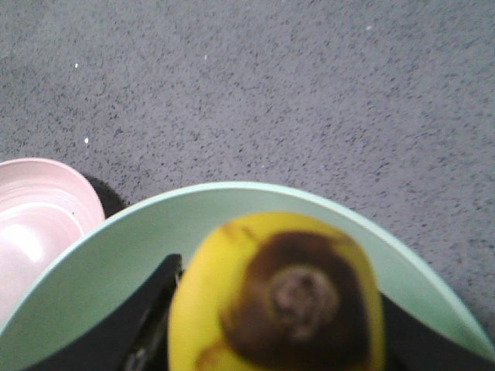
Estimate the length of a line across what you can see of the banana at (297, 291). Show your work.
True span ≈ 4.4 cm
Edge pixels: (176, 291), (377, 291)
Span in the image = 377 − 176 = 201 px
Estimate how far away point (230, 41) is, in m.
0.38
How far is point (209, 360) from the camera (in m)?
0.07
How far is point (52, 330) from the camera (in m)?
0.18
